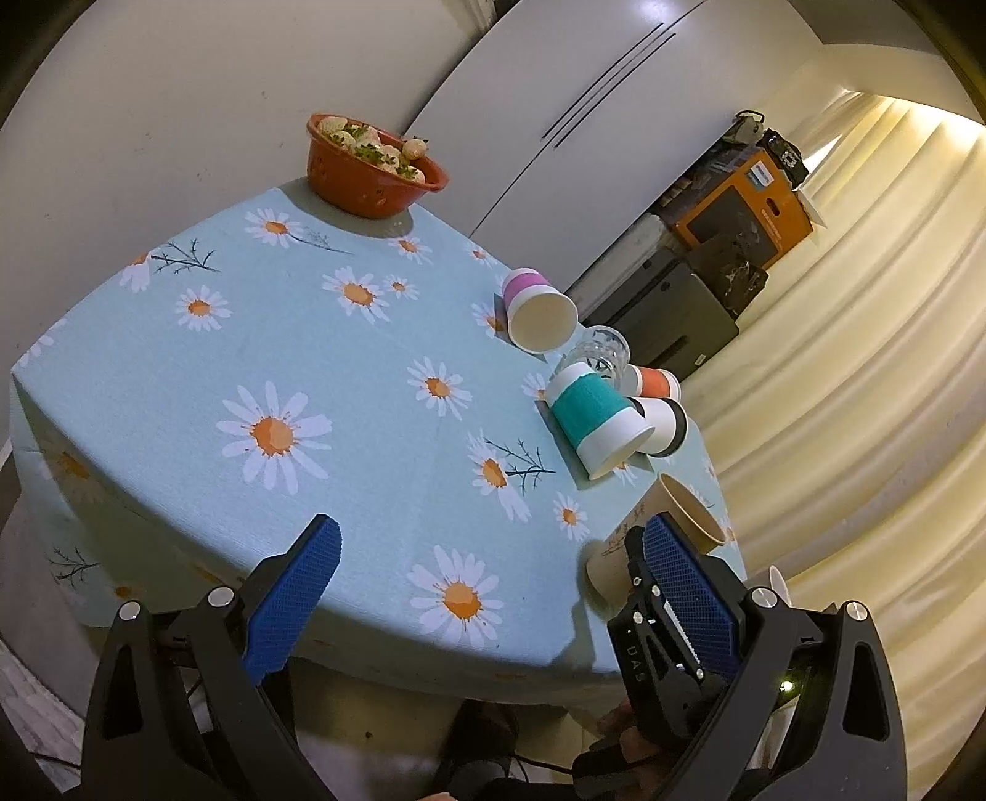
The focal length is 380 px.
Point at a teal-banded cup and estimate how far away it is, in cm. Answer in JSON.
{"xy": [601, 424], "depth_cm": 31.1}
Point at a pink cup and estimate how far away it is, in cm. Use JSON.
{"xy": [542, 318], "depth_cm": 38.3}
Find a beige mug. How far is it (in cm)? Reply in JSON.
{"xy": [669, 496], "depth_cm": 21.8}
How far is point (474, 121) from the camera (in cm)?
120.1
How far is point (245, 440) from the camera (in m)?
0.162
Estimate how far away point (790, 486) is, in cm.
82.8
